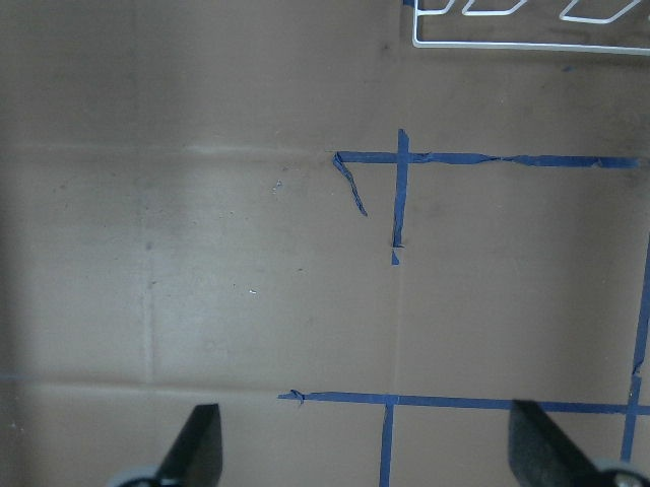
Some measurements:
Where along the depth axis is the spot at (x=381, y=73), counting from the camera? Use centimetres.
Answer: 43.3 cm
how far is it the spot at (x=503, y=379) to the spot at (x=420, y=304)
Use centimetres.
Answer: 11.3 cm
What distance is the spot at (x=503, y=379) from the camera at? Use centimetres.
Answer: 46.9 cm
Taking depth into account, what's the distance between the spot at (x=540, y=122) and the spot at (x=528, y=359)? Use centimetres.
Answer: 22.8 cm
